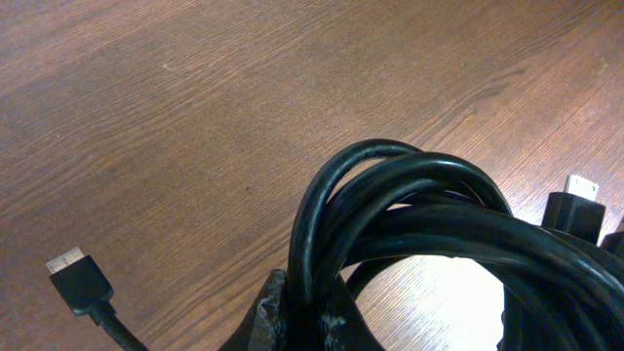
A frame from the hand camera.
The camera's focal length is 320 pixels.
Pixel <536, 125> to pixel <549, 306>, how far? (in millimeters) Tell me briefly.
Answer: About 345 mm.
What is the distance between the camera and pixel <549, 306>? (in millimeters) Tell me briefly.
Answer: Roughly 87 mm.
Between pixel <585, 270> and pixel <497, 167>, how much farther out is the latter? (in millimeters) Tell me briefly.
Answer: Estimated 255 mm.
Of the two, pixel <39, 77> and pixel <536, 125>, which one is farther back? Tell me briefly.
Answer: Pixel <536, 125>, by depth.
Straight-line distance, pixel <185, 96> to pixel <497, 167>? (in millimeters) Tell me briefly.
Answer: Around 326 mm, point to point.
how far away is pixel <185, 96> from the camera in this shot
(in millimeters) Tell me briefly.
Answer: 300 mm or so.
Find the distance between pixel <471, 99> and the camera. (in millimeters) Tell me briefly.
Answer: Approximately 353 mm.
